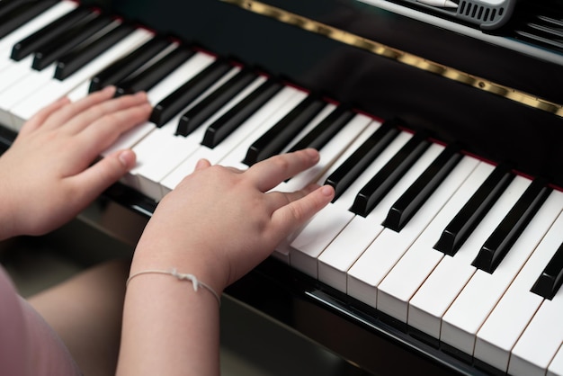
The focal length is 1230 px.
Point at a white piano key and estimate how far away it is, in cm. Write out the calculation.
Position in the image: (427, 240)
Edge pixels: (395, 303), (483, 163)
Size in the image = sqrt((483 - 395)^2 + (303 - 163)^2) = 165 px
Actual size: about 10.4 cm
Distance = focal length * actual size / size in the image = 1230 * 10.4 / 165 = 77.5 cm
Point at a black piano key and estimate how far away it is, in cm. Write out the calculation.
Position in the image: (512, 227)
Edge pixels: (480, 268), (545, 182)
Size in the image = sqrt((545 - 480)^2 + (268 - 182)^2) = 108 px
Actual size: about 6.9 cm
Distance = focal length * actual size / size in the image = 1230 * 6.9 / 108 = 78.6 cm
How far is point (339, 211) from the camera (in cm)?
81.3
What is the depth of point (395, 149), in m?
0.86
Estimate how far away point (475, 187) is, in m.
0.83
